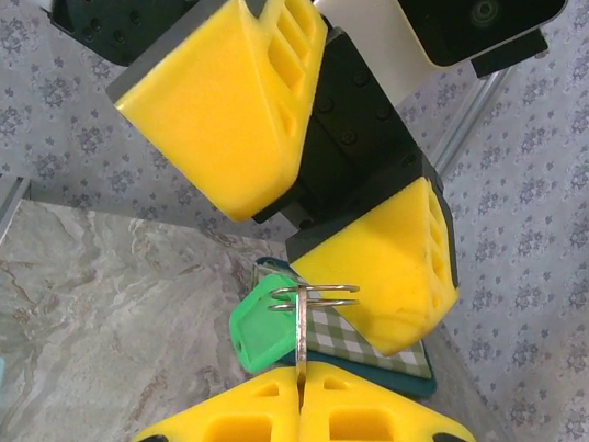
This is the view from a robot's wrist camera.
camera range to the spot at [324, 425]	6.7 cm.
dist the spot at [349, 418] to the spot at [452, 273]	8.1 cm.
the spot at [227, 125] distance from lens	7.9 cm.
